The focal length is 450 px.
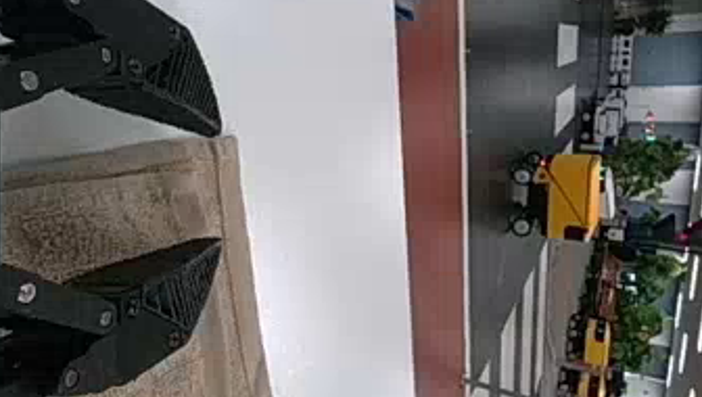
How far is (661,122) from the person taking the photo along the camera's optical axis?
11.81m

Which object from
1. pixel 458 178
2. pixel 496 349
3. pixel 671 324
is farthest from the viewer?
pixel 671 324

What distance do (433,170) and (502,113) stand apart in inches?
58.50

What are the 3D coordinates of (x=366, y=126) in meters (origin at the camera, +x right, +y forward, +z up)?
(0.012, 0.332, 0.053)

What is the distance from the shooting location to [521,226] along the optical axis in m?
4.17

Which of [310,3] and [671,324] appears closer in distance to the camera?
[310,3]

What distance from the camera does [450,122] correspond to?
2752 mm

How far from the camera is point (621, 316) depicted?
32.197 ft

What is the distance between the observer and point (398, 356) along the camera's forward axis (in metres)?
0.42

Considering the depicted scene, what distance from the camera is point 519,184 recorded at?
4390 millimetres

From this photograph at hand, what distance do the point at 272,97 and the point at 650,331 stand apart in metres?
11.91

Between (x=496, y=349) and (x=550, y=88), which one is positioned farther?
(x=550, y=88)

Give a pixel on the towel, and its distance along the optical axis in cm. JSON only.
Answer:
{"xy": [218, 182], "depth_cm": 21.9}

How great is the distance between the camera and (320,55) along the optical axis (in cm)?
28.0

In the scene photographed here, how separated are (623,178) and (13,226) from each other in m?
9.07

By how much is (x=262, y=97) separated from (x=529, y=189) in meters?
4.31

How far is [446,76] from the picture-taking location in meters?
2.62

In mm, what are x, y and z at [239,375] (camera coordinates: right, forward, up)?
(-58, 242, -92)
